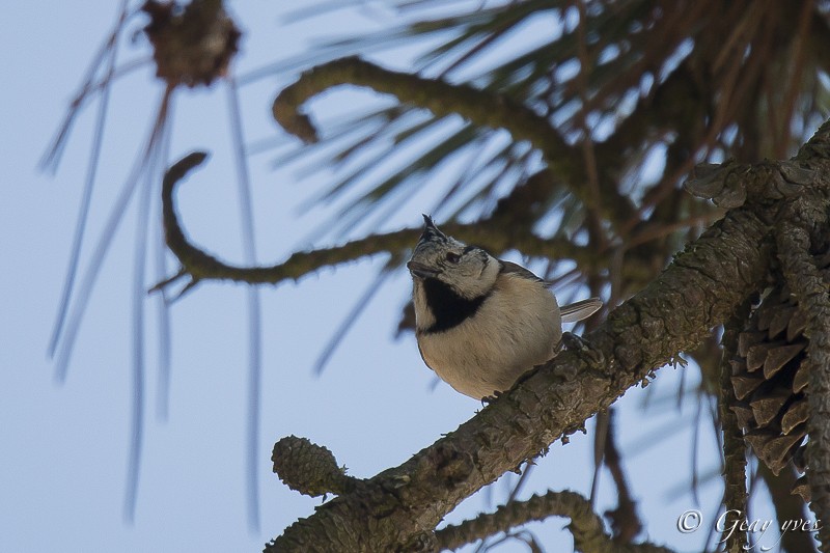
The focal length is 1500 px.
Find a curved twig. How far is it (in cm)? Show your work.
Pixel: (335, 254)
Edge pixels: (167, 242), (597, 254)
Size in the image = √((597 - 167)² + (254 - 242)²) = 430 px
Actual size ≈ 18.6 cm
Depth = focal length × actual size / size in the image = 1500 × 18.6 / 430 = 64.9 cm
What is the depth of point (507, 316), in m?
0.740
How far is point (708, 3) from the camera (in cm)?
69.8
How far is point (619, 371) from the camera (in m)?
0.541
